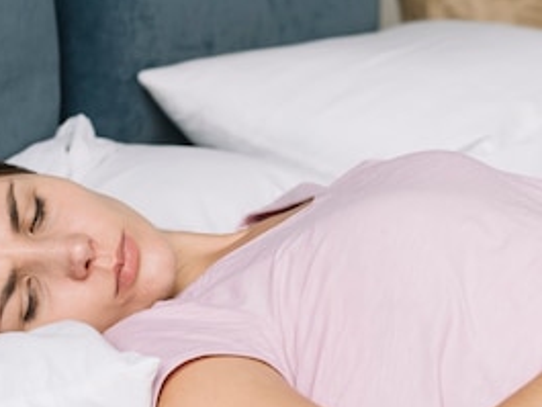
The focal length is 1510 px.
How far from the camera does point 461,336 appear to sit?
120 cm

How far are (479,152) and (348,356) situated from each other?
2.18 ft

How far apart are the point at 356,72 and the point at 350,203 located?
66 cm

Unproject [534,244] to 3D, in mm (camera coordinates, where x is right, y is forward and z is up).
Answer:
(220, 1249, -34)

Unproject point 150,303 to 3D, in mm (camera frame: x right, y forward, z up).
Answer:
(-111, 1421, -93)

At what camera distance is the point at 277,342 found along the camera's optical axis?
123 cm

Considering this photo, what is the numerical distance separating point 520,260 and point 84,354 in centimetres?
36

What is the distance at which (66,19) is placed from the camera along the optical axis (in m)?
1.94

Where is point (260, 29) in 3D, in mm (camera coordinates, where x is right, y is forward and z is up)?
(-14, 2094, 240)

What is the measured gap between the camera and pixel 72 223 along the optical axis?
1370mm

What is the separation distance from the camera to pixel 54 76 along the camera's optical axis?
1.84 metres

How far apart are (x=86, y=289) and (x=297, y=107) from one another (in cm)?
60

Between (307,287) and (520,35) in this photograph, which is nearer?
(307,287)

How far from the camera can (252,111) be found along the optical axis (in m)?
1.89

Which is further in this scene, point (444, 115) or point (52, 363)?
point (444, 115)

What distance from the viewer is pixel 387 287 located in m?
1.23

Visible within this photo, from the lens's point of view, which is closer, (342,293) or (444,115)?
(342,293)

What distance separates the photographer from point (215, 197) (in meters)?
1.71

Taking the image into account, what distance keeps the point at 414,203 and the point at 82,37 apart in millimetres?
777

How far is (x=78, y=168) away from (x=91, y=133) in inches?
3.9

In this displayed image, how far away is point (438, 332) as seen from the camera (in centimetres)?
120
